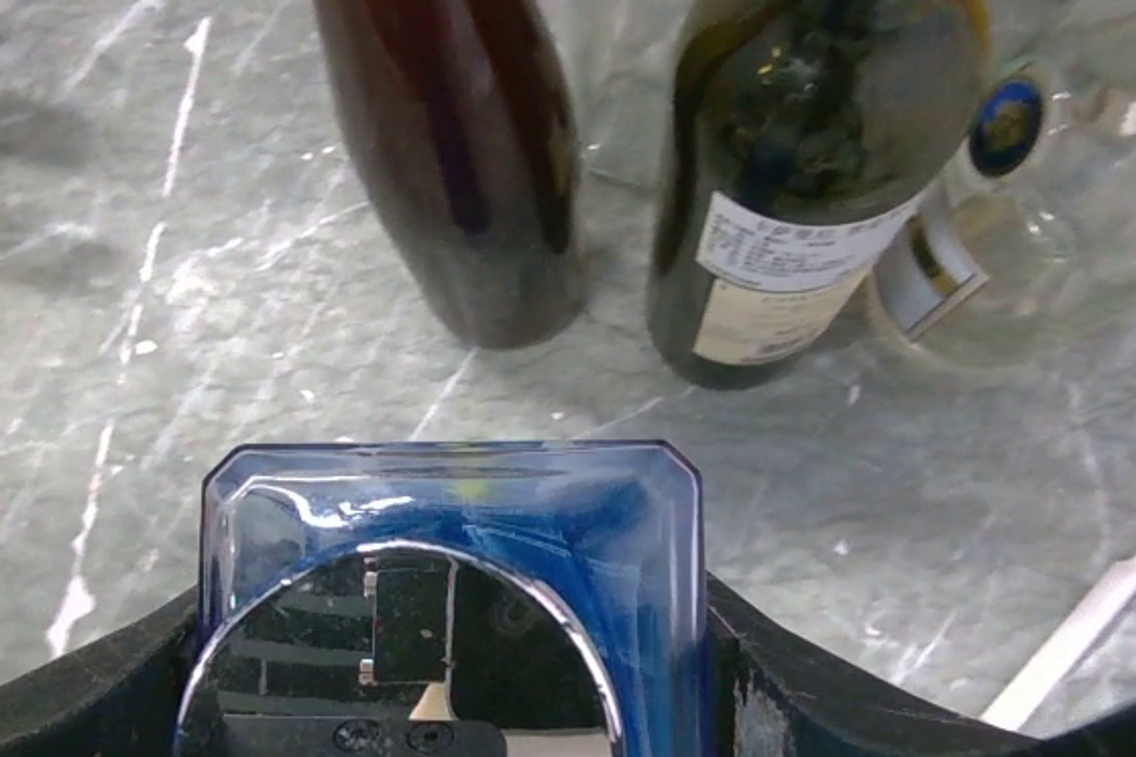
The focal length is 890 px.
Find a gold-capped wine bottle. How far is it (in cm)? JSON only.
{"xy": [831, 70], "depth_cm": 19.2}
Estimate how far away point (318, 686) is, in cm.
9.6
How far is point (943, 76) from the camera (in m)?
0.192
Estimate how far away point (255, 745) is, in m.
0.093
